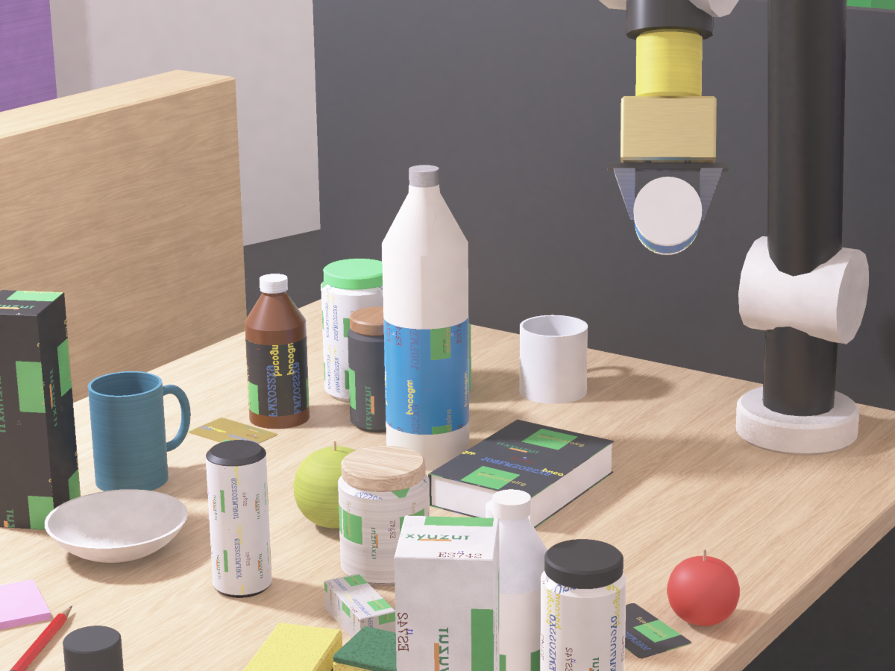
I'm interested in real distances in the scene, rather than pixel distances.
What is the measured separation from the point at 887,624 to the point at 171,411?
862 millimetres

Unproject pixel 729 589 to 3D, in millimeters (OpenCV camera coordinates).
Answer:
(240, 216, 1577)

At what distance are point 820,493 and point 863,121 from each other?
420mm

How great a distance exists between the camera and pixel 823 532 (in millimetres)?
1777

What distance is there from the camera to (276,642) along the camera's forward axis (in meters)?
1.521

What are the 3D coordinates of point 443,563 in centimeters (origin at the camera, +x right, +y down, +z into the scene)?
(-0.3, 15.6, 127.4)

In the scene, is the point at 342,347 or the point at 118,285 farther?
the point at 118,285

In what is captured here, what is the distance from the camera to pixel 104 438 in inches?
73.47

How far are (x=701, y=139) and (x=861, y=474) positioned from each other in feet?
1.595

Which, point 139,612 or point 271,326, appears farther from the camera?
point 271,326

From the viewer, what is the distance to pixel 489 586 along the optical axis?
1.276 metres

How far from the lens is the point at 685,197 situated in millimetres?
1547

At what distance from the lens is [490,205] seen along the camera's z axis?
7.585 feet

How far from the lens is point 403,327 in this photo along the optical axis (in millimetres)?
1887

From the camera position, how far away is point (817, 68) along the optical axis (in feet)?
5.987

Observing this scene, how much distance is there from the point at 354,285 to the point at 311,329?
12.18 inches

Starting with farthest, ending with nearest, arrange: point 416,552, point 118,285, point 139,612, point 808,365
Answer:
point 118,285 → point 808,365 → point 139,612 → point 416,552
